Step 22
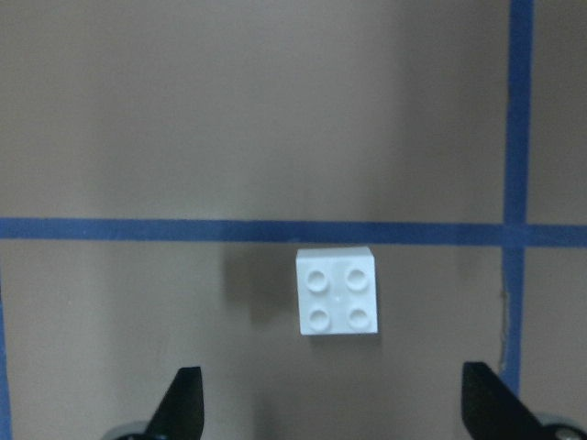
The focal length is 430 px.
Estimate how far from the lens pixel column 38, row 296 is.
207 mm

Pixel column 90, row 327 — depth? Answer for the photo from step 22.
208 mm

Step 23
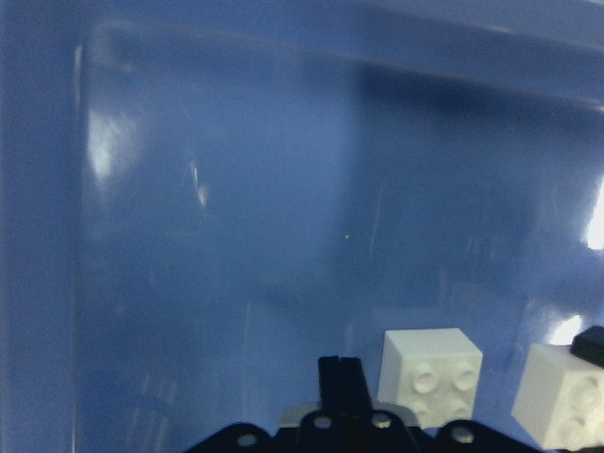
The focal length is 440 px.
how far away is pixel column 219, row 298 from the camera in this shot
162 mm

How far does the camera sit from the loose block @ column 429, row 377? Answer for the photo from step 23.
162 mm

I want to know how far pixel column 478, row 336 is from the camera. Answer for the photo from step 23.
186 mm

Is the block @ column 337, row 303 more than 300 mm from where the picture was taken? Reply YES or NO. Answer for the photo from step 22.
NO

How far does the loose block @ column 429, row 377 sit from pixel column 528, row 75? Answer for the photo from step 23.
111 mm

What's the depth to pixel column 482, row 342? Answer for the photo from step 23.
187 mm

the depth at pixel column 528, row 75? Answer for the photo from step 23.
146 mm

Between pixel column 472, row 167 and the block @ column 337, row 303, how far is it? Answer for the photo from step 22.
87 mm

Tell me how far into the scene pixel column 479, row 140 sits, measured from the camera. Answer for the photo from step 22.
190 mm

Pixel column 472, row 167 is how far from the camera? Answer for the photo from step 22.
191 mm

